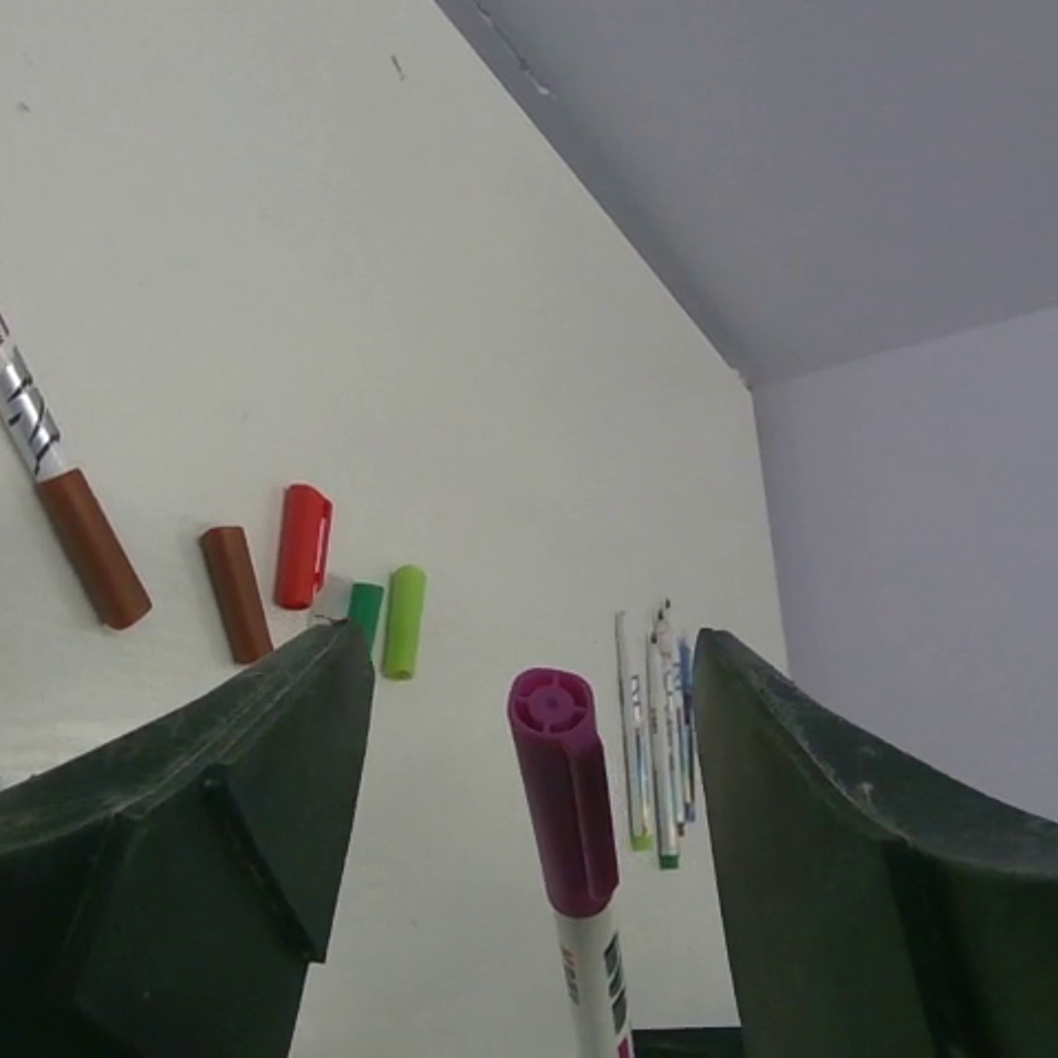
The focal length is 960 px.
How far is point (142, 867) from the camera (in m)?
0.072
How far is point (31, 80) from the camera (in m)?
0.260
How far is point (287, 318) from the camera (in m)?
0.337
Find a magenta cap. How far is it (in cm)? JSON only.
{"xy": [554, 704], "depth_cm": 13.7}
